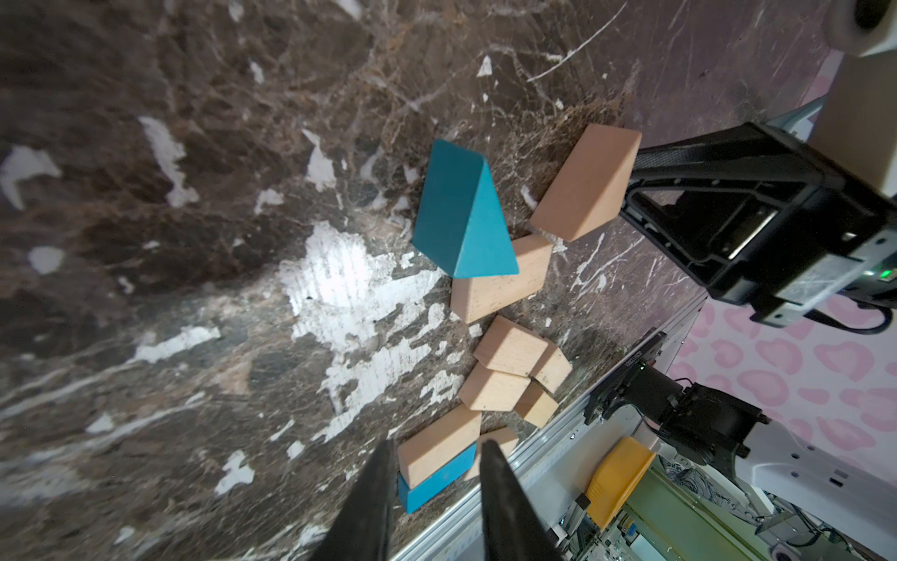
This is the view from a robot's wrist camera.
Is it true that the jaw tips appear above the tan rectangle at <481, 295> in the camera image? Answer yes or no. No.
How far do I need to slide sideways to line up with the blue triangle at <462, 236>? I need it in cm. 0.8 right
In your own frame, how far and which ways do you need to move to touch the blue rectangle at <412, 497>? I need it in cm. 1.7 left, 12.9 down, 6.5 forward
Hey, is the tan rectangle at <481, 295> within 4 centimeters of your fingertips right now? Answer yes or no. No.
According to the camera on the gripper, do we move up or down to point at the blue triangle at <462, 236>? up
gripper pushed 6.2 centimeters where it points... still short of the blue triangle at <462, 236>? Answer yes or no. No.
